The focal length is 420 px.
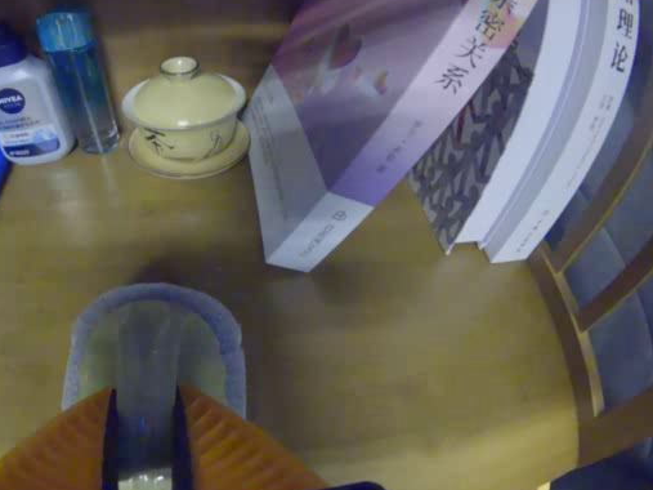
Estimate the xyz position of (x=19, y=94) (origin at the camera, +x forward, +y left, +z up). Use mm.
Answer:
(208, 199, 122)

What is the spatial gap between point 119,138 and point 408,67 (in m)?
0.246

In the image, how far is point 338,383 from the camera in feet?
0.667

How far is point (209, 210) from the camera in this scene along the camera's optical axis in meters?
0.265

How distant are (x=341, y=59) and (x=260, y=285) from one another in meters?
0.150

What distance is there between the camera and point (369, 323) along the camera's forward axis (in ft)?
0.756

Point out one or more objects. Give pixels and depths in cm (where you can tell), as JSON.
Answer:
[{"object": "lidded cream teacup", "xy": [187, 111], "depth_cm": 23.6}, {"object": "slim blue clear bottle", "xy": [76, 79]}]

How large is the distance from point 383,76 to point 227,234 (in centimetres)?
14.6

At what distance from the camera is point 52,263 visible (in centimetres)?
21.2

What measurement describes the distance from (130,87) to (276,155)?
0.144 metres

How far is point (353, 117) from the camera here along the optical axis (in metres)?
0.189

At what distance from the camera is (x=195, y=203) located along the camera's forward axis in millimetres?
268

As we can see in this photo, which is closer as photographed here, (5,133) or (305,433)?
(305,433)

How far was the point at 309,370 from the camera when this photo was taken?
205 mm

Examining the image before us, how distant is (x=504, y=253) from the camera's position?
0.271 m

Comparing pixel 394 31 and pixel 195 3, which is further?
pixel 195 3

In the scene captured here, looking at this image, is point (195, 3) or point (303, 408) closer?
point (303, 408)

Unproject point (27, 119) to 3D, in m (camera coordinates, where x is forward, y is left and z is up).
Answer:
(0.227, 0.206, 0.107)
